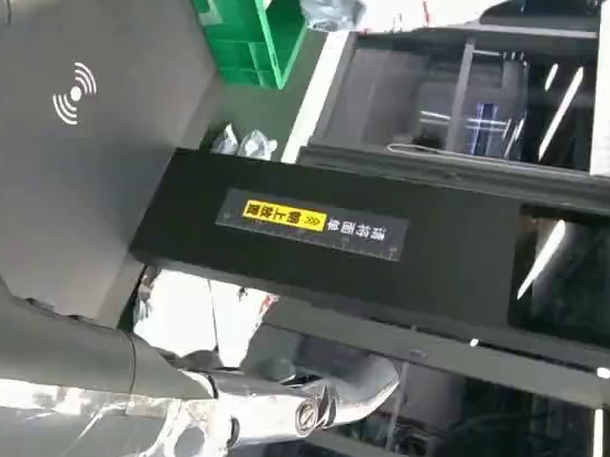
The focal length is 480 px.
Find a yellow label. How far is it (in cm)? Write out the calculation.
Position in the image: (283, 215)
Endpoints: (244, 207), (324, 223)
Size in the image = √((324 - 244)² + (223 - 207)²) = 82 px
Real size ≈ 8.4 cm
Distance = focal length · real size / size in the image = 480 · 8.4 / 82 = 49.2 cm
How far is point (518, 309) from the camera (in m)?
0.38
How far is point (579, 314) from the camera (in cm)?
37.5
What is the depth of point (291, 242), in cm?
45.4
